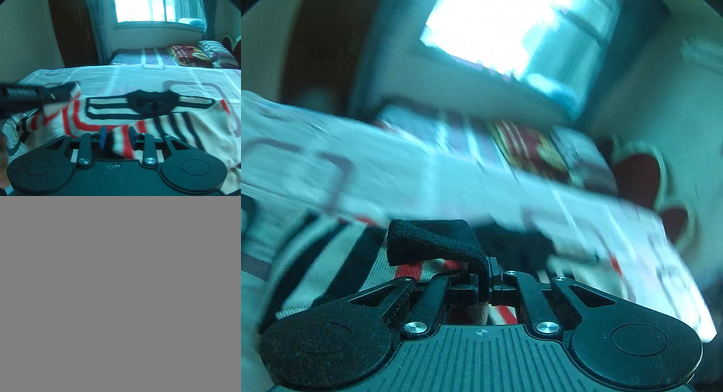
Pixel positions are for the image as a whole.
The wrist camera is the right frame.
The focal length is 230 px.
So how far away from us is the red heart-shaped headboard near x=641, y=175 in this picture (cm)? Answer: Somewhere near 153.9 centimeters.
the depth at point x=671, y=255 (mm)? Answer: Estimated at 640 millimeters.
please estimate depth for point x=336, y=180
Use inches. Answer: That's 11.3 inches.
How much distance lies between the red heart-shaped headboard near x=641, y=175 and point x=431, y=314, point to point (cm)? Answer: approx 202.3 centimeters
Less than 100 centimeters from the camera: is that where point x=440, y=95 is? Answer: No
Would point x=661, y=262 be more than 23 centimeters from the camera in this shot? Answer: Yes
